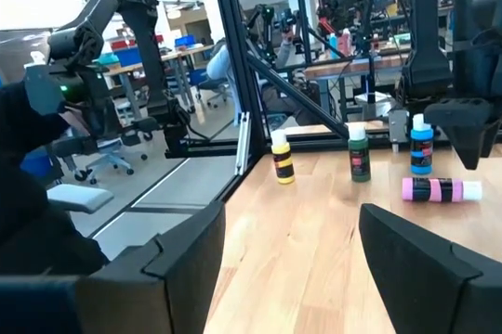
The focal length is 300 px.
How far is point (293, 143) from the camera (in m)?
0.715
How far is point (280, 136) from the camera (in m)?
0.549
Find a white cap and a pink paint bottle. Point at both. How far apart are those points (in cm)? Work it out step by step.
White cap: at (471, 186), depth ≈ 41.8 cm
Pink paint bottle: at (422, 189), depth ≈ 43.0 cm
Gap in the image plane ≈ 6.3 cm
Depth gap = 43.0 - 41.8 = 1.2 cm
Distance = √(gap in the image plane² + depth gap²) = √(6.3² + 1.2²) = 6.4 cm
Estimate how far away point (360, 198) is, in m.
0.485
